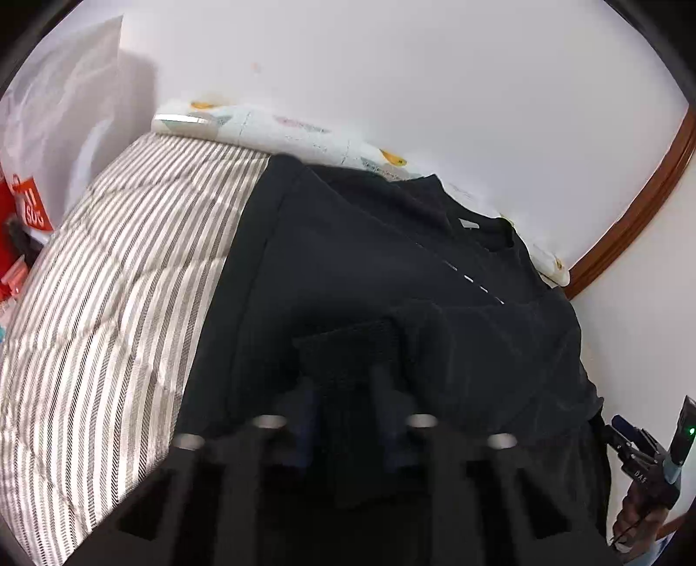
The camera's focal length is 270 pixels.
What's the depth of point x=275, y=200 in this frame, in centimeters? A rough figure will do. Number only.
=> 17
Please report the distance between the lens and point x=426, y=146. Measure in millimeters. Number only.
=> 300
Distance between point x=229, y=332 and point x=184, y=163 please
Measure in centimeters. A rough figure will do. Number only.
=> 20
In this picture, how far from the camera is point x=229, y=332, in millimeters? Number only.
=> 114
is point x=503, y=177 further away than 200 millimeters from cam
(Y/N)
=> Y
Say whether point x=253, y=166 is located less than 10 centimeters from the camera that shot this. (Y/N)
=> N
